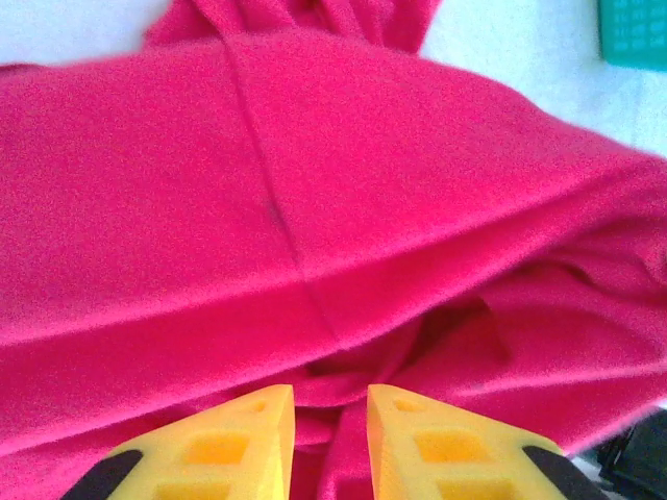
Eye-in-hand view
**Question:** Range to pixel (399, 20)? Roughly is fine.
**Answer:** 215 mm

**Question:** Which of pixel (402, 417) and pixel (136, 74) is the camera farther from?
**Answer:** pixel (136, 74)

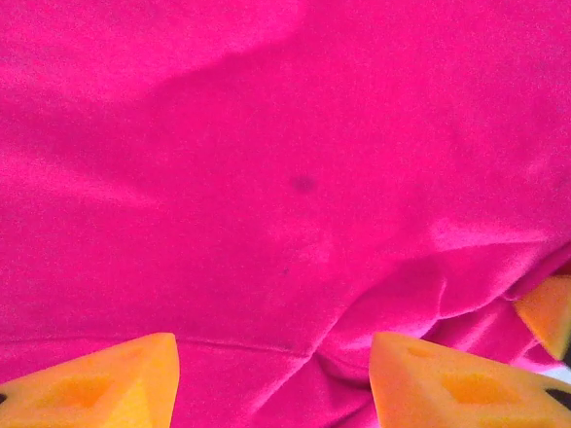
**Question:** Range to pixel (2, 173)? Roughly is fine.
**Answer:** 114 mm

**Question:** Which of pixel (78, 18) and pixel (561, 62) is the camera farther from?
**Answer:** pixel (561, 62)

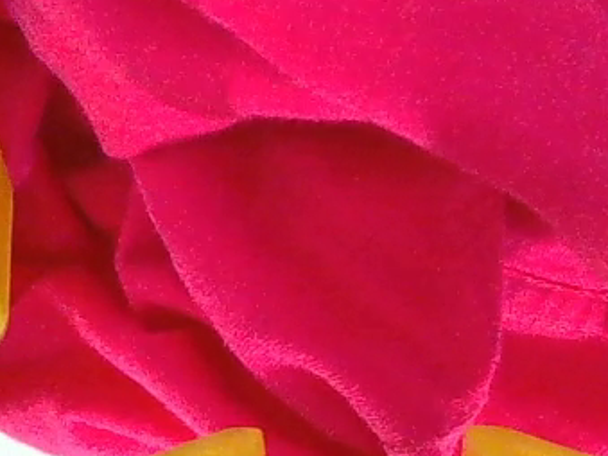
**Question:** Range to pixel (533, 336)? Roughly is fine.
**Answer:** 132 mm

